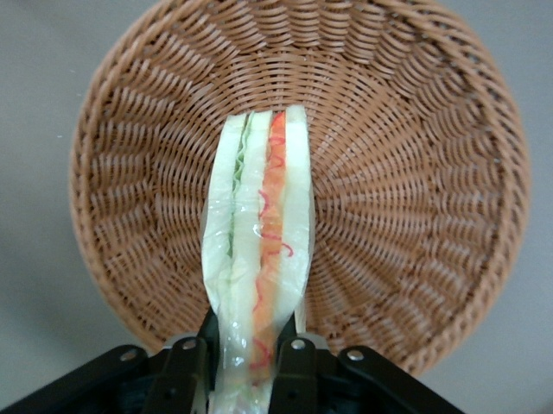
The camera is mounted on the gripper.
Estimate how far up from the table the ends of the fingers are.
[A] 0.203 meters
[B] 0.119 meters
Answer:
B
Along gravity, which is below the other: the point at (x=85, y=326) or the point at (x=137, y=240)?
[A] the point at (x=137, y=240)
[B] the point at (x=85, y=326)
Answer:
B
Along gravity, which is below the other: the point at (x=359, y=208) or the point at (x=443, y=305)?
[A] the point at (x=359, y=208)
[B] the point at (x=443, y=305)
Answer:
A
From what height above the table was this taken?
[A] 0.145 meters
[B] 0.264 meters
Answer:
B
